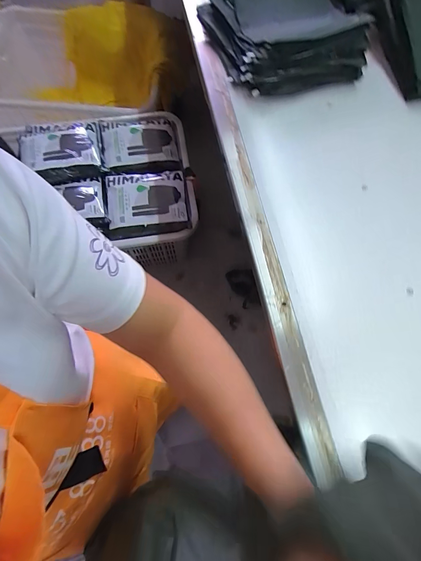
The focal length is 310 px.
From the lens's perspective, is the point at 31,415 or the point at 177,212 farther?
the point at 177,212

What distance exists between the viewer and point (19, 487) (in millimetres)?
224

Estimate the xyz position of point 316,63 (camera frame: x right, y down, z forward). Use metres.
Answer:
(0.251, -0.515, 0.729)

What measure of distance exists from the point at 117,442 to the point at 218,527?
20.1 cm

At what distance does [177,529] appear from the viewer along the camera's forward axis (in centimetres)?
27.8

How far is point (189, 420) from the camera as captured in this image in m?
1.053

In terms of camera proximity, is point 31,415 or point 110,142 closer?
point 31,415

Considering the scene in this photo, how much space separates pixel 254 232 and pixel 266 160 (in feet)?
1.231

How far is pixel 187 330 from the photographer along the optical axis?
300 mm

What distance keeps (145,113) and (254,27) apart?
1.890ft

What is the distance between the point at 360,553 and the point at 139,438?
47.1 cm

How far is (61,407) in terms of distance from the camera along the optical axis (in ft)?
0.881

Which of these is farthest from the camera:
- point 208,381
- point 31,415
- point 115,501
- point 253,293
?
point 253,293

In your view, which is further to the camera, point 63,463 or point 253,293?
point 253,293

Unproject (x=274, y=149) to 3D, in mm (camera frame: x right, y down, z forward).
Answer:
(182, -373, 877)

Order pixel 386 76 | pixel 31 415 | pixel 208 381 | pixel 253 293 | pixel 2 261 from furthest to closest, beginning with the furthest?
pixel 253 293
pixel 386 76
pixel 208 381
pixel 31 415
pixel 2 261

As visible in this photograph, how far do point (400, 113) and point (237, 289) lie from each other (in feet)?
2.703

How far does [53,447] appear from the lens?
274 mm

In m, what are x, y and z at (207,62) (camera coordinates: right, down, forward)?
(-0.007, -0.554, 0.781)

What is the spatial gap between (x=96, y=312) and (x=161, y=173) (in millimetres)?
942

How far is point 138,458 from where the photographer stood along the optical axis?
51.4 centimetres

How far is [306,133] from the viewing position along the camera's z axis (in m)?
0.833

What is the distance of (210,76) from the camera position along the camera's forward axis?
0.756 meters
